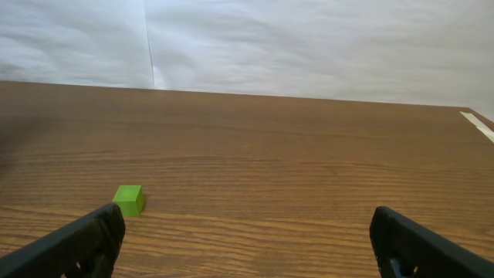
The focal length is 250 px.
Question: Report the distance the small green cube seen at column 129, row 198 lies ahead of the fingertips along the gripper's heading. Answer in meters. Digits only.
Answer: 0.150

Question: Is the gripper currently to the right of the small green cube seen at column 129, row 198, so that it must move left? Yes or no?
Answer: yes

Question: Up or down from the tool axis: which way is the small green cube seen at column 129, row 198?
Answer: down

